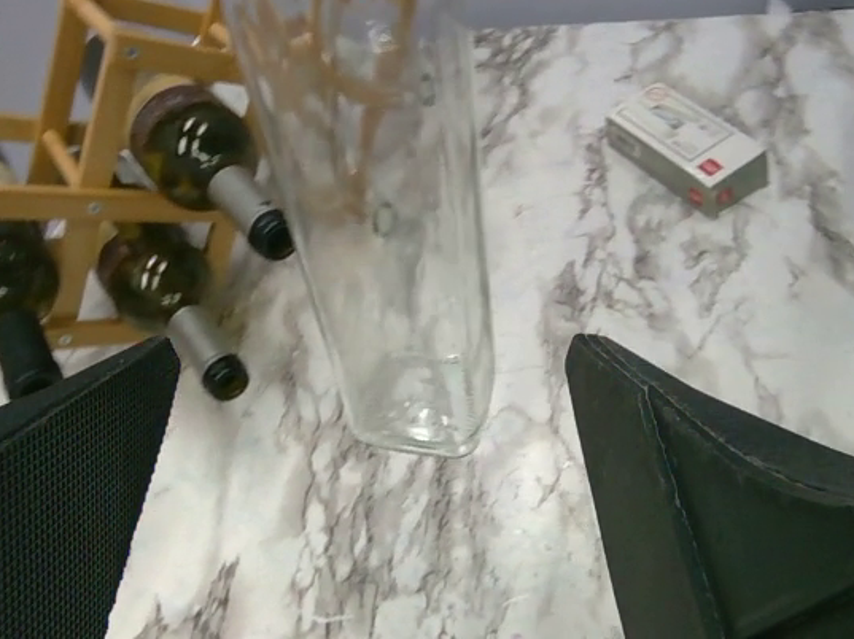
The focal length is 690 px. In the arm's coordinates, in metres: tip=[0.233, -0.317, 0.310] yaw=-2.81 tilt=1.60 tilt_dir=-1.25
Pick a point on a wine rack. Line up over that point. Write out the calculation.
Wine rack: at (67, 194)
Going straight down, the gripper lands: below the image
Offset right in the image ~ -0.239 m
Offset up in the image ~ 0.234 m
Image right, in the arm's axes = (cos(yaw), sin(yaw)) = (cos(-2.81), sin(-2.81)) = (-0.946, -0.326)
Image up, in the arm's axes = (-sin(yaw), cos(yaw)) = (0.326, -0.946)
Move = offset right * image right + offset up * image up = -0.239 * (-0.946, -0.326) + 0.234 * (0.326, -0.946) = (0.302, -0.143) m
Goal = tip + move = (0.233, -0.317) + (0.302, -0.143) = (0.535, -0.460) m
Length of the move = sqrt(0.302**2 + (-0.143)**2) = 0.334 m
Already lined up (within 0.02 m)? 0.334 >= 0.02, so no
